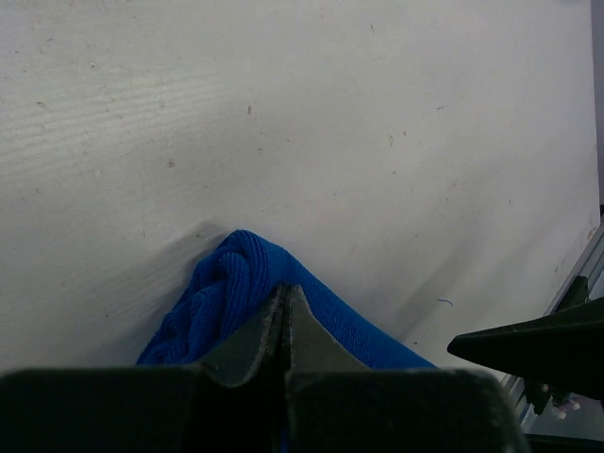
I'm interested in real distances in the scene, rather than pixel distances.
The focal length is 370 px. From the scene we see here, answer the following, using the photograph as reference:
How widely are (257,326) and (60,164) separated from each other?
0.086m

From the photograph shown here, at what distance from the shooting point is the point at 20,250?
0.378ft

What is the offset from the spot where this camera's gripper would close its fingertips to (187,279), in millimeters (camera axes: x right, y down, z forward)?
(-41, -4, 3)

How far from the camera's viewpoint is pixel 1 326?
0.372ft

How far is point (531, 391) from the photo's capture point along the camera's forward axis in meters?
0.397

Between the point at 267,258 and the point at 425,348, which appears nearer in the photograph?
the point at 267,258

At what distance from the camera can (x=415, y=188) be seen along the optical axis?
0.248 m

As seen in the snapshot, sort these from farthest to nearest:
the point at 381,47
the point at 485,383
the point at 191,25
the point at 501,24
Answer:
the point at 501,24
the point at 381,47
the point at 191,25
the point at 485,383

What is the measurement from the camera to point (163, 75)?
0.140 metres

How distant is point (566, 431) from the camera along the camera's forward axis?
1.638 feet

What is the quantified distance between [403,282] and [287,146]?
125 millimetres

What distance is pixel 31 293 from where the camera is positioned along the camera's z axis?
0.118m

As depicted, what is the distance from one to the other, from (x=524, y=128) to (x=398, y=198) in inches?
8.38

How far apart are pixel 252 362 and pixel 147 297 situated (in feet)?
0.271

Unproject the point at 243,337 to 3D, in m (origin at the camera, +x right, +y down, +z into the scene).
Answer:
(-0.016, 0.027, 0.092)

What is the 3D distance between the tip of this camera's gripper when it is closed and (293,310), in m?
0.037

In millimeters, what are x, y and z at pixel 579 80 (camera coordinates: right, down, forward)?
(345, -189, 462)

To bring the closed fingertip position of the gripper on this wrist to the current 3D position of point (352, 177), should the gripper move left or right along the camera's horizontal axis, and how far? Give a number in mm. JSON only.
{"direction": "right", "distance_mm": 33}

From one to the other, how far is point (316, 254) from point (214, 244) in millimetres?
58

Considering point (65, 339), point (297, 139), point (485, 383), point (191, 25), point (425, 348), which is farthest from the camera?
point (425, 348)

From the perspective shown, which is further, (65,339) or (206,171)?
(206,171)

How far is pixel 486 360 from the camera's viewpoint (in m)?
0.194

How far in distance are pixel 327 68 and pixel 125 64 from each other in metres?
0.100

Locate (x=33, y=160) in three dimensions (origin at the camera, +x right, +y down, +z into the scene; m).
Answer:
(-0.088, -0.022, 0.116)

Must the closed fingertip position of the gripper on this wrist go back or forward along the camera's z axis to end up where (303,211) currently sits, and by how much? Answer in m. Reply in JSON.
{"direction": "forward", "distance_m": 0.039}

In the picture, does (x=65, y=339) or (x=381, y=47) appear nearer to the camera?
(x=65, y=339)

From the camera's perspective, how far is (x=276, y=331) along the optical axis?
0.097 m
